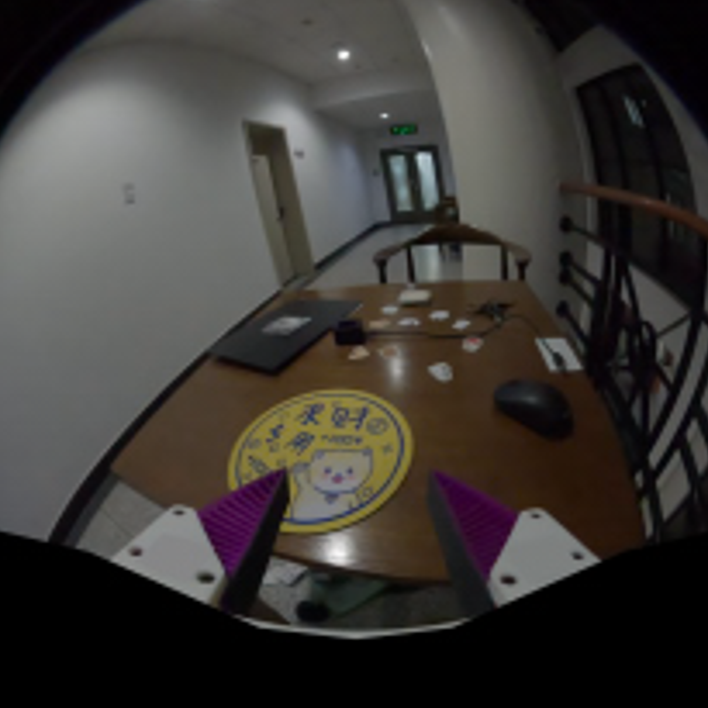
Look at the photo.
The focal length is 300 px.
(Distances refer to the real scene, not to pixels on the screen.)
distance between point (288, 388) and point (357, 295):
16 inches
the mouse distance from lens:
12 inches
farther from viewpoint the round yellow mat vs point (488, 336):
Point (488, 336)
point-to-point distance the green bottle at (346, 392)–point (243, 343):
Not in the image
